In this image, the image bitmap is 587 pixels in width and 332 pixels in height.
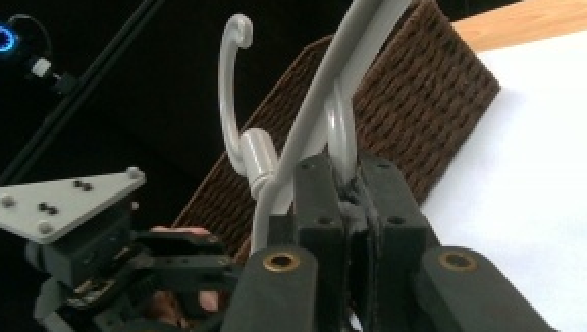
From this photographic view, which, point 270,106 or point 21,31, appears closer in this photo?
point 270,106

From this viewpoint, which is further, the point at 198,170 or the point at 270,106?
the point at 198,170

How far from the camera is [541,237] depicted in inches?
11.25

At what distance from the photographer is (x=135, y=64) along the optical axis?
52.58 inches

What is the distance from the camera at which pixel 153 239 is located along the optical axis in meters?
0.280

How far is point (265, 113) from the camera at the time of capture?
2.001 feet

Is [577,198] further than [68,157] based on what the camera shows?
No

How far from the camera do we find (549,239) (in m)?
0.280

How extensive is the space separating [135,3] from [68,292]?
1.253m

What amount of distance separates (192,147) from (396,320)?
4.650 feet

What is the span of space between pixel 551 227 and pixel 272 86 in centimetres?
124.9

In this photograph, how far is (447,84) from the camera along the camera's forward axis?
0.395m

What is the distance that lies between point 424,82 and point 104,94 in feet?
3.852

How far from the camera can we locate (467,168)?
1.259 feet

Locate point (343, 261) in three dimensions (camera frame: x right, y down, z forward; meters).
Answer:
(0.009, 0.018, 0.082)

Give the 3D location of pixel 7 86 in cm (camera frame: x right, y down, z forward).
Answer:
(-82.2, -22.9, 128.7)

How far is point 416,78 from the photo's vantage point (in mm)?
384
